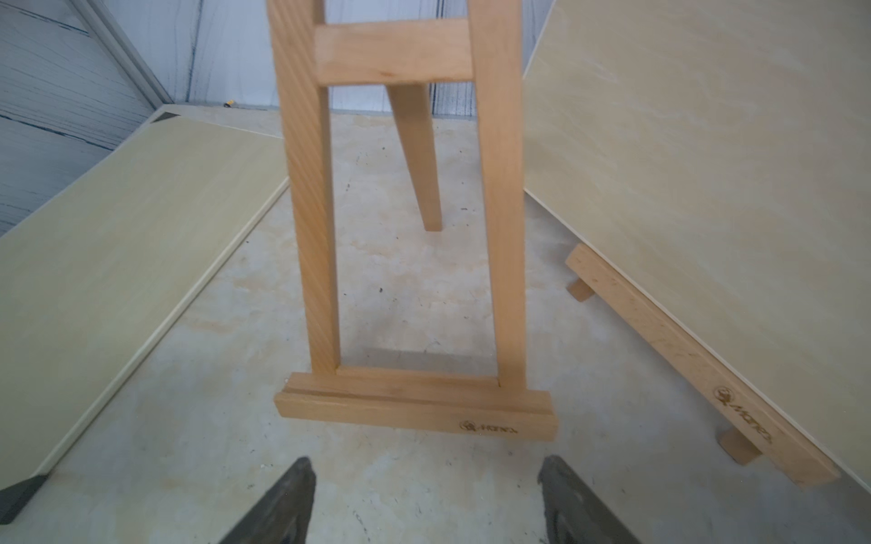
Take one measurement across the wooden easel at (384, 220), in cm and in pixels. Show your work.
True size ≈ 12.0 cm
Edge pixels: (295, 222), (524, 218)
Size in pixels = √((524 − 295)² + (222 − 218)²) = 229 px
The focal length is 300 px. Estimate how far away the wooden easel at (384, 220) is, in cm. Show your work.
Depth = focal length × true size / size in pixels = 300 × 12.0 / 229 = 15.7 cm
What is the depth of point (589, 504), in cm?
7.1
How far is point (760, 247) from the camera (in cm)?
17.9
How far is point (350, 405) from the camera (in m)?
0.195
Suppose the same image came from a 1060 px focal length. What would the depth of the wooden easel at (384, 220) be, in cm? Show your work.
Depth = focal length × true size / size in pixels = 1060 × 12.0 / 229 = 55.5 cm
